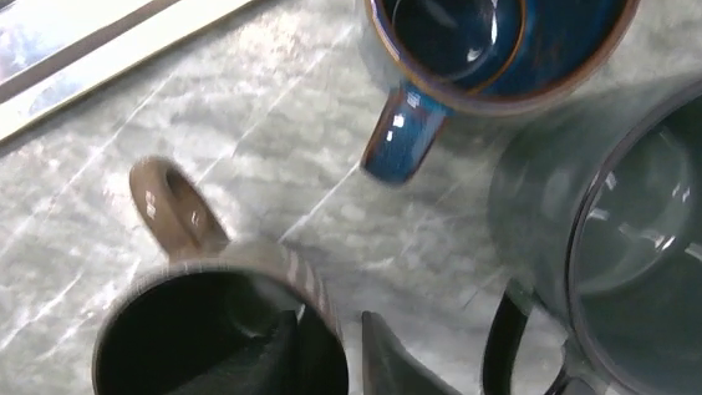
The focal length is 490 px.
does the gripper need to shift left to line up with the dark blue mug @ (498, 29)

no

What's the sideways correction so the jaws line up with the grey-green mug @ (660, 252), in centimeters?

Should be 13.4 centimeters right.

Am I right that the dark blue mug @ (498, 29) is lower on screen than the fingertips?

No.

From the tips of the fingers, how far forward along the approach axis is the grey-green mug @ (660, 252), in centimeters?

Looks like 5.1 centimeters.

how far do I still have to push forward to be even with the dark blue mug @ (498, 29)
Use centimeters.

Approximately 9.8 centimeters.

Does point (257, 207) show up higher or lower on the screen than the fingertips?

In the photo, point (257, 207) appears higher than the fingertips.

